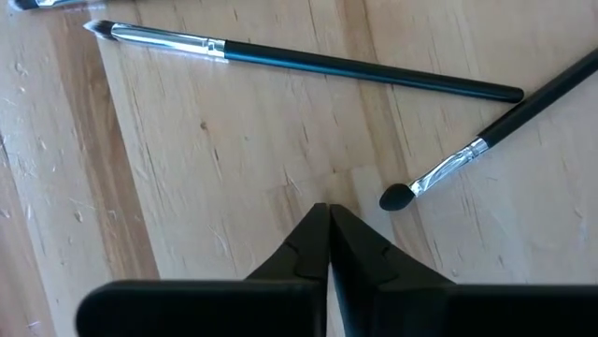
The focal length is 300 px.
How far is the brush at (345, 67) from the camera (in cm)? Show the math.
True size ≈ 15.8 cm
Endpoints: (85, 26), (522, 96)
Size in pixels = √((522 − 85)² + (96 − 26)²) = 443 px
Depth = focal length × true size / size in pixels = 300 × 15.8 / 443 = 10.7 cm
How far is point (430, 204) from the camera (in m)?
0.108
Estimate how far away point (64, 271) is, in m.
0.112
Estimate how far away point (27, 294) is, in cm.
11.2
